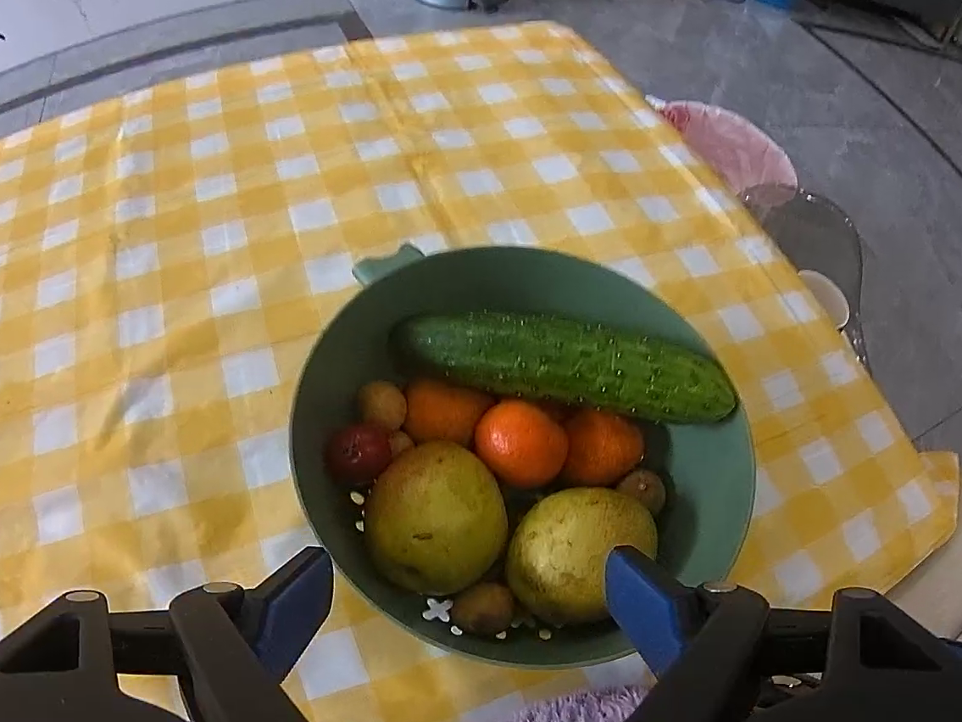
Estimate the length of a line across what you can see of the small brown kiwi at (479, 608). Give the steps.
Real span ≈ 2.7 cm
Opposite edges: (451, 608), (514, 608)
Span in the image = 514 − 451 = 63 px
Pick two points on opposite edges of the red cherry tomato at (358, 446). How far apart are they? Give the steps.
Real span ≈ 2.7 cm
Opposite edges: (358, 423), (358, 485)
Span in the image = 485 − 423 = 62 px
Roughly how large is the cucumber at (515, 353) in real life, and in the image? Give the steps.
Real span ≈ 15.7 cm
Opposite edges: (392, 332), (734, 390)
Span in the image = √((734 − 392)² + (390 − 332)²) = 347 px
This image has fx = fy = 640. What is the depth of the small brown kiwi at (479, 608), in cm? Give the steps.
Distance from the camera = focal length × real span ÷ span in the image = 640 × 2.7 ÷ 63 = 27.4 cm
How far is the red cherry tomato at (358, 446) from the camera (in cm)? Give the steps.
Distance from the camera = focal length × real span ÷ span in the image = 640 × 2.7 ÷ 62 = 27.9 cm
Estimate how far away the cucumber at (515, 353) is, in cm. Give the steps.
Distance from the camera = focal length × real span ÷ span in the image = 640 × 15.7 ÷ 347 = 29.0 cm
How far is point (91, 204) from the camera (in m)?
0.391
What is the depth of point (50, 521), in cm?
27.8
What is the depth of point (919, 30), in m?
2.140
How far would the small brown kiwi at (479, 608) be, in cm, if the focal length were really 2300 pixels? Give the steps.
Distance from the camera = focal length × real span ÷ span in the image = 2300 × 2.7 ÷ 63 = 98.6 cm
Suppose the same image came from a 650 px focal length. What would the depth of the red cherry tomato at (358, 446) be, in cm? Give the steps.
Distance from the camera = focal length × real span ÷ span in the image = 650 × 2.7 ÷ 62 = 28.3 cm
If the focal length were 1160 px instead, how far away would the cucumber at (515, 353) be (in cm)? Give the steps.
Distance from the camera = focal length × real span ÷ span in the image = 1160 × 15.7 ÷ 347 = 52.5 cm
